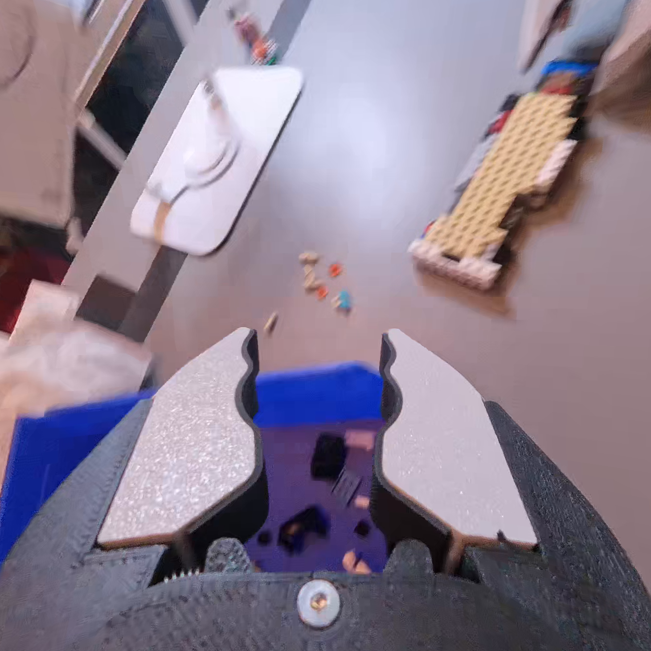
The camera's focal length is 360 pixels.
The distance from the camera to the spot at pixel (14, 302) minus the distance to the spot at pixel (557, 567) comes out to 159.7 centimeters.
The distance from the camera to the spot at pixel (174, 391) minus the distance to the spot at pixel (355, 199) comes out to -24.6 centimeters.
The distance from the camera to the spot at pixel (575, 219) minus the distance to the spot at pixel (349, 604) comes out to 21.3 centimeters.
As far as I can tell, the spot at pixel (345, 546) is 24.0 centimeters from the camera.
